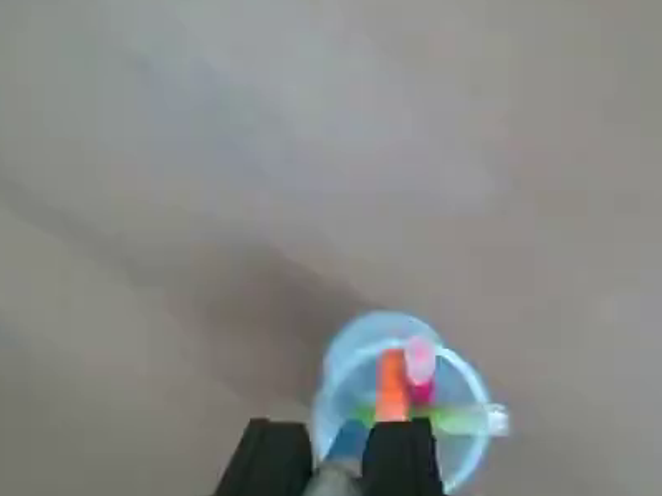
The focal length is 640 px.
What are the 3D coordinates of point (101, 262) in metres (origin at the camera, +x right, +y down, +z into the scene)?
(-0.144, 0.009, 0.415)

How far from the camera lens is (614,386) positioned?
1.394 feet

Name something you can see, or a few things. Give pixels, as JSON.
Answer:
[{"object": "cup", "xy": [356, 339]}]

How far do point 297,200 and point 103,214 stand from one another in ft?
0.397

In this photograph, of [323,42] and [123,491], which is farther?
[123,491]

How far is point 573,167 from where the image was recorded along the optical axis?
41.0cm

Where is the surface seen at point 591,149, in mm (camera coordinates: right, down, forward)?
(171, -65, 409)

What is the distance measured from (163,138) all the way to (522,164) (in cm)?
22.9

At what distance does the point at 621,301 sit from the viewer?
419mm

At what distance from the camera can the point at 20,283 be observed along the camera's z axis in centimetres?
41.7

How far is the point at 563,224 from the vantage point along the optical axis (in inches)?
16.28

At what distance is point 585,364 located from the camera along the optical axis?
42.3 cm

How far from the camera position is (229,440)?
428 millimetres

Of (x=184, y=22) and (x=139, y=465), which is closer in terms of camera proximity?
(x=184, y=22)

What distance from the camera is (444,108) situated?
406mm

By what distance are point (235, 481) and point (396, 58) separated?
334 millimetres

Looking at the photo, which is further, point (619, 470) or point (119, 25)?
point (619, 470)

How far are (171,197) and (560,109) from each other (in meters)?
0.256
